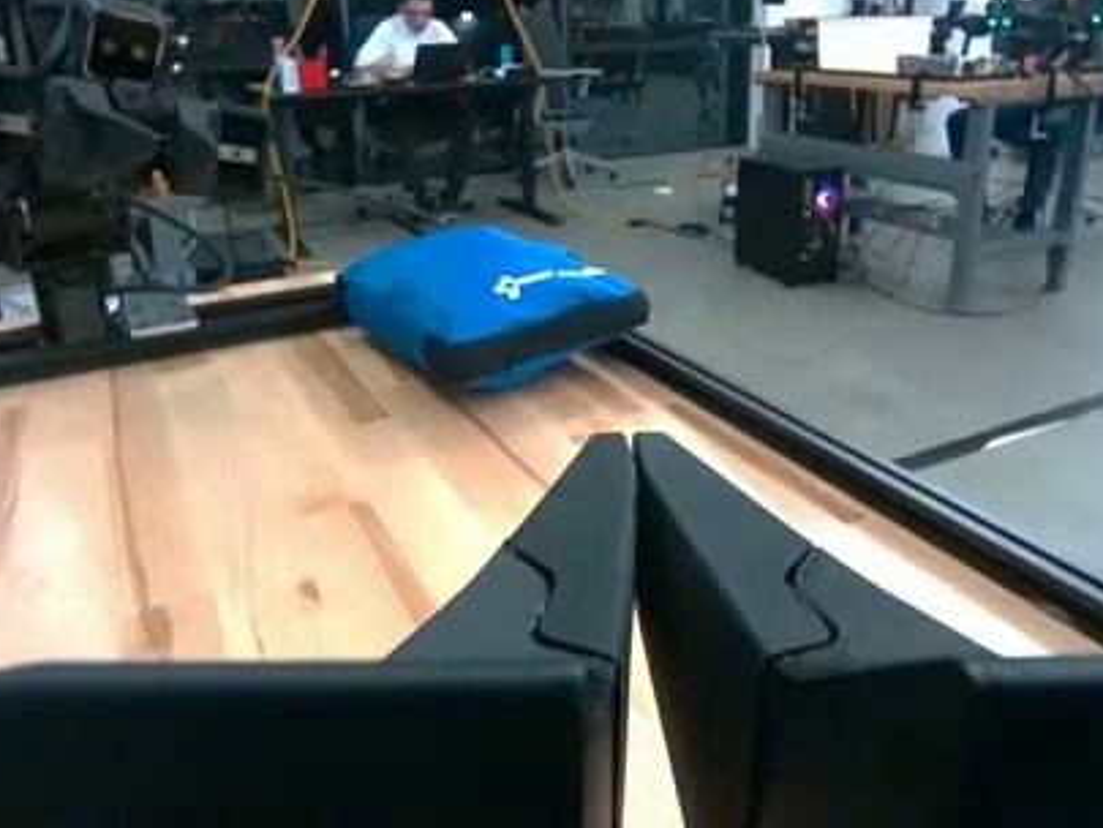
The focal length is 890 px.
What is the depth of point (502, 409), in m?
0.601
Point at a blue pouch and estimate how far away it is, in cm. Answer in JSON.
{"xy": [477, 300], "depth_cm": 60.3}
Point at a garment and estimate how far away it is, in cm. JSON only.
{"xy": [393, 42], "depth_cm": 459.7}
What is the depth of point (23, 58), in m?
0.560
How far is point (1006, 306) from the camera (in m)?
3.475
